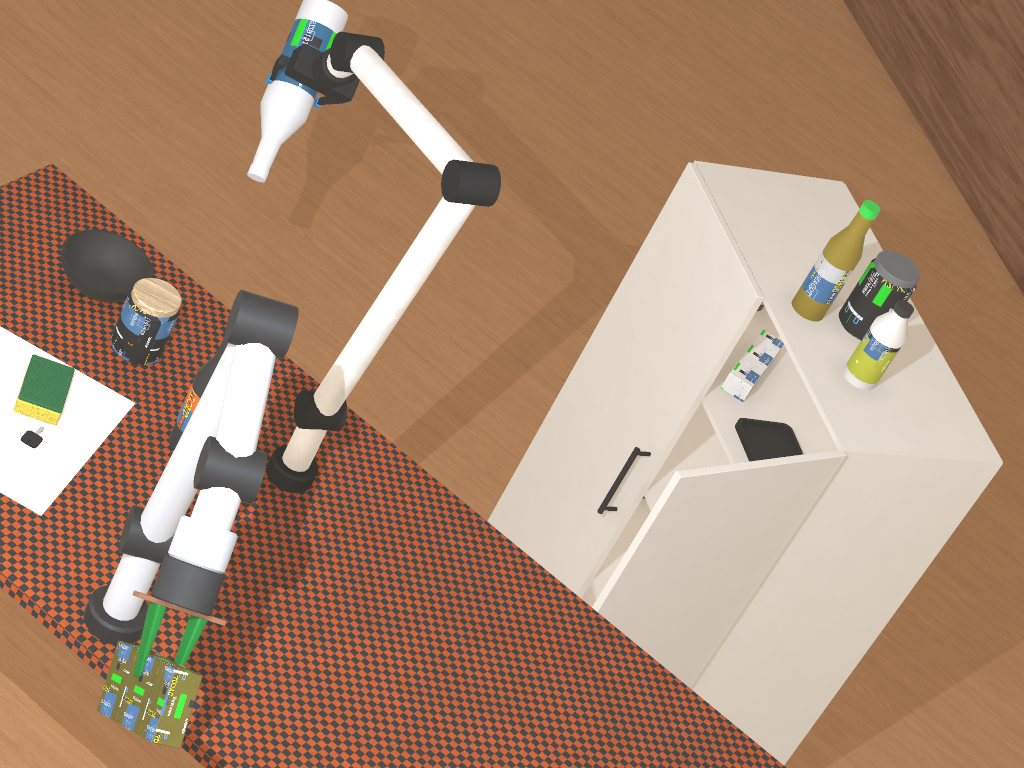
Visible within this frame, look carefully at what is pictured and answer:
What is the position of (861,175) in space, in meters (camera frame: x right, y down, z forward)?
(0.913, -0.545, 6.661)

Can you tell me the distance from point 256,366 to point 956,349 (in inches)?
136.12

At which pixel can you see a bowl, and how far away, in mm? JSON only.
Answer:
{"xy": [104, 264], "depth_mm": 4071}

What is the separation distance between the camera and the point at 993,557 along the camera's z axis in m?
5.662

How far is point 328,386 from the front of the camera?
373.8 centimetres

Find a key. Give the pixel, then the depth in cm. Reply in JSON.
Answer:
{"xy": [32, 438], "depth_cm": 372.3}

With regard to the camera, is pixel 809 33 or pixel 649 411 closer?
pixel 649 411

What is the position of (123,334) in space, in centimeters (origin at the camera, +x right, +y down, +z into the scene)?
(-59.6, -7.6, 391.0)

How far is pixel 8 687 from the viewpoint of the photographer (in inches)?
168.66

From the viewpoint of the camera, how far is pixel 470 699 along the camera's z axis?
3698 mm

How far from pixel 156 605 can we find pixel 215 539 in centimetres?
10.6

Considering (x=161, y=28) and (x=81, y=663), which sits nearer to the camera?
(x=81, y=663)

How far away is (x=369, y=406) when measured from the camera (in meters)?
5.190

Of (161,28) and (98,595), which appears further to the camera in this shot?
(161,28)

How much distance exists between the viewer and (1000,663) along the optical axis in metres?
5.395

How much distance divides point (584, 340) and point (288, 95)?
1.805 m

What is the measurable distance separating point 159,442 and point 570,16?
10.157 ft

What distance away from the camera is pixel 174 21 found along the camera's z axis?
5.922m

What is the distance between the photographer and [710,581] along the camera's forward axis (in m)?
4.107
